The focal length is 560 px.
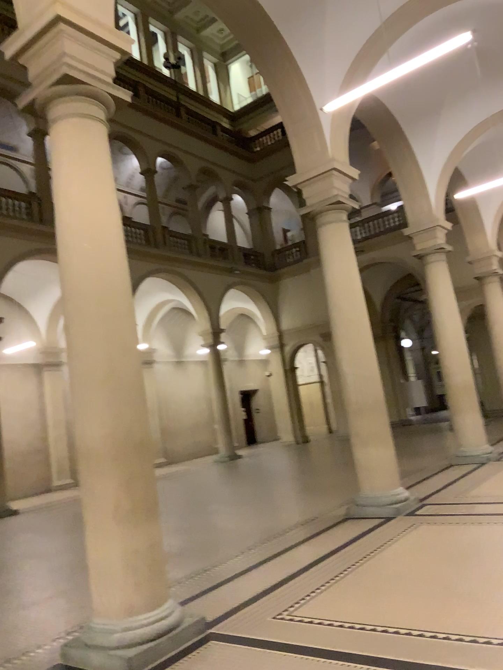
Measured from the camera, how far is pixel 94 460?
3.89 m

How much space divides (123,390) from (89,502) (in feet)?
2.64

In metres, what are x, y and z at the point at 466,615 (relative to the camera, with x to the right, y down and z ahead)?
(1.38, 1.84, 3.57)

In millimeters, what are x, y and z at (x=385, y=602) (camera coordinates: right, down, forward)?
(957, 1948, 3963)

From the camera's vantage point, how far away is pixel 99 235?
4160 millimetres

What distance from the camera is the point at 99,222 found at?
13.7 feet

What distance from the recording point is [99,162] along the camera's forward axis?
428 centimetres

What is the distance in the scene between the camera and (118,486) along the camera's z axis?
3850 millimetres

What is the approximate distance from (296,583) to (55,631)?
1910 millimetres

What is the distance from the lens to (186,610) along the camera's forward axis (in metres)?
4.27

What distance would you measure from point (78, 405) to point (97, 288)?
0.86 m

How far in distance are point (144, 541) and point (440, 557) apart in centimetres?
257

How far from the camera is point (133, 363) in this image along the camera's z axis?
13.5ft

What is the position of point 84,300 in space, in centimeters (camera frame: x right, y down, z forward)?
(-120, -19, 403)

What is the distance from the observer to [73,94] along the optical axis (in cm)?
436

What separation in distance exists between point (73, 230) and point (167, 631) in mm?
2914

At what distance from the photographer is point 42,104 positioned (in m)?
4.40
